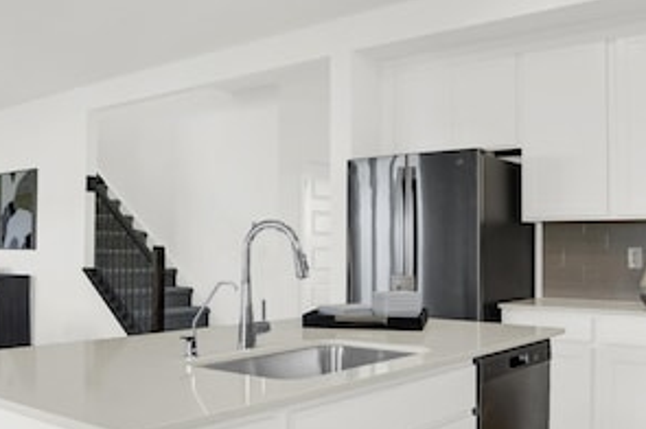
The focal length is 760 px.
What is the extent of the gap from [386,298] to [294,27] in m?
2.79

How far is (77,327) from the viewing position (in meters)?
7.19

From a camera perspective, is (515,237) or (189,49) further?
(189,49)

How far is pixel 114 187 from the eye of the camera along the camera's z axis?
8.47 metres

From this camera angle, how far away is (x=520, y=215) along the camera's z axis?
4.54 meters

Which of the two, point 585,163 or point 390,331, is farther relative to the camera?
point 585,163

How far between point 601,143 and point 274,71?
230 centimetres

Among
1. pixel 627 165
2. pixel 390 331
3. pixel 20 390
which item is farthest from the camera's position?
pixel 627 165

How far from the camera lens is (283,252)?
7173 mm

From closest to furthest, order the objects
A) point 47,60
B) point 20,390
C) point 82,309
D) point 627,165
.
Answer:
1. point 20,390
2. point 627,165
3. point 47,60
4. point 82,309

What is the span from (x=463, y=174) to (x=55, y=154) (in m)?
4.75

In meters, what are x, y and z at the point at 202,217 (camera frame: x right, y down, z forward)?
(-1.29, 0.04, 8.02)

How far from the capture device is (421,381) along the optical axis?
7.03 ft

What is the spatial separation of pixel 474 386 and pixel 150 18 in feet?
11.6

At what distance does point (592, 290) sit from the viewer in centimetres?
458

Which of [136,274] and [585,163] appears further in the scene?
[136,274]

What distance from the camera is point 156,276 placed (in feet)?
21.3

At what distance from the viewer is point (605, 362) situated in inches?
155

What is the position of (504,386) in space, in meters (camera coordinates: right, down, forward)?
(0.61, 0.58, 2.56)

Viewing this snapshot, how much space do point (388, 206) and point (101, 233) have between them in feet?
12.5

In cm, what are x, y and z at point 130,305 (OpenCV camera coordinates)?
(-185, 87, 713)

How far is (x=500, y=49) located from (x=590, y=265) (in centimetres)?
141

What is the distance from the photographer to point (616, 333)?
3906 millimetres
